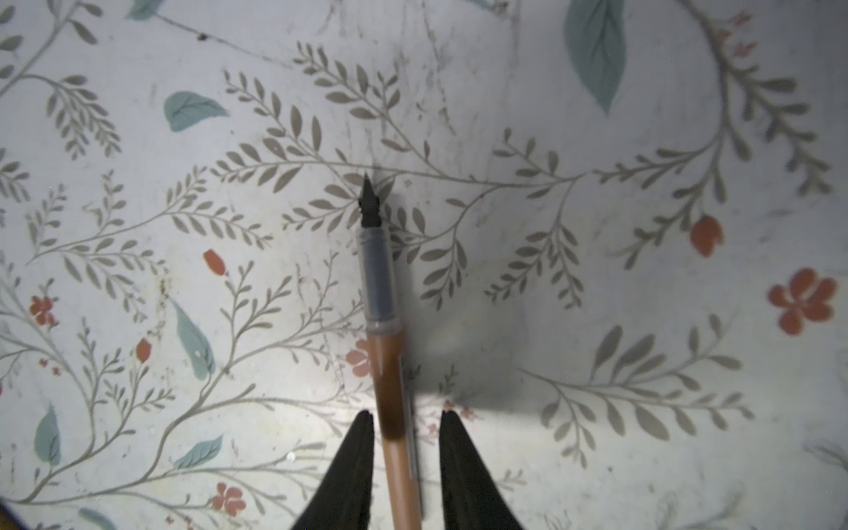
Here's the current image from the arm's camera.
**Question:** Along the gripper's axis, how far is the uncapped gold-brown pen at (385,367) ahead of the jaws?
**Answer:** Around 10 millimetres forward.

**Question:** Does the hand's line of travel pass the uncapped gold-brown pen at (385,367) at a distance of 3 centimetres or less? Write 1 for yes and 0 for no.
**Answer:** 1

